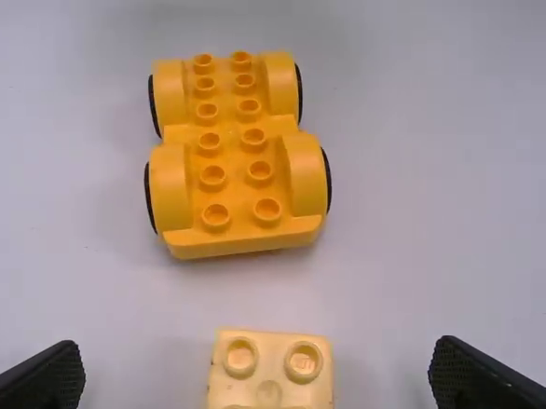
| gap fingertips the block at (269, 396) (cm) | 1 |
